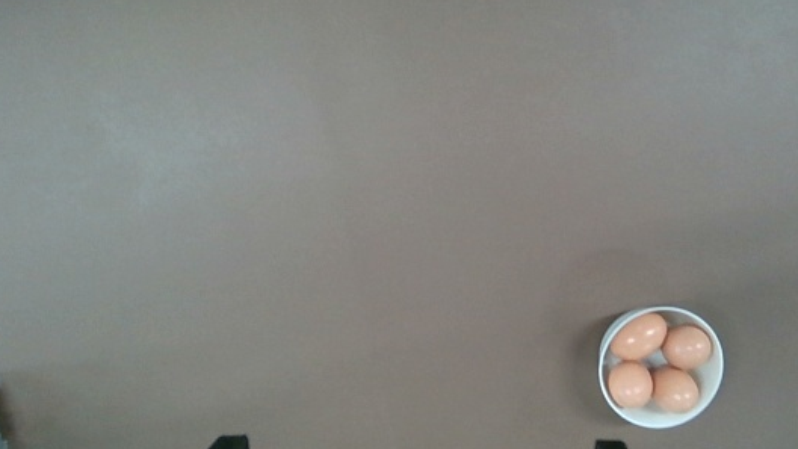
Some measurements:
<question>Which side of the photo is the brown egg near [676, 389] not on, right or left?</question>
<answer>Left.</answer>
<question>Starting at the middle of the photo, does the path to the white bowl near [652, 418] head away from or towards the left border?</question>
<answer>Away from.</answer>
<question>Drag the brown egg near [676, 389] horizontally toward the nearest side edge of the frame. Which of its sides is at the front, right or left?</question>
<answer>Right.</answer>
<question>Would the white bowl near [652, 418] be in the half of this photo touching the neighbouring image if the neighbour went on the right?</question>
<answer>Yes.</answer>
